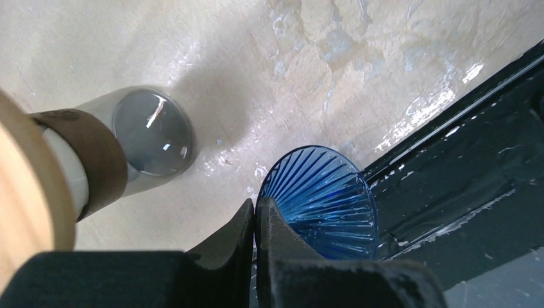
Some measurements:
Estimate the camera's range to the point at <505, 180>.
19.6 centimeters
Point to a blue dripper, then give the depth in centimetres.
<324, 202>, 17.8 centimeters
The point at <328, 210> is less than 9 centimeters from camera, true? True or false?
false
